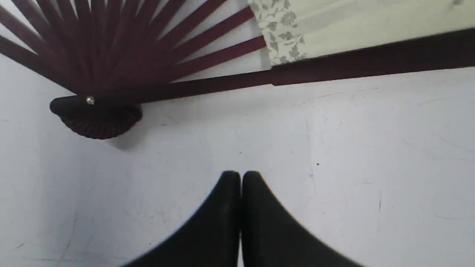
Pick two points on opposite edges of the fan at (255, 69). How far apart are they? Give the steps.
Physical span ≈ 26.0 cm
Endpoints: (31, 69), (433, 69)
Span in the image = 433 - 31 = 402 px
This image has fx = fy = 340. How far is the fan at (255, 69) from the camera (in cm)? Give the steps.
Depth = focal length * physical span / span in the image = 340 * 26.0 / 402 = 22.0 cm
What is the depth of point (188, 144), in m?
0.230
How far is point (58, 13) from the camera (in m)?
0.220
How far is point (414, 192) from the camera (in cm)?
22.6
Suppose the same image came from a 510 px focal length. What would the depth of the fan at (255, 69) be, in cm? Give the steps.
Depth = focal length * physical span / span in the image = 510 * 26.0 / 402 = 33.0 cm
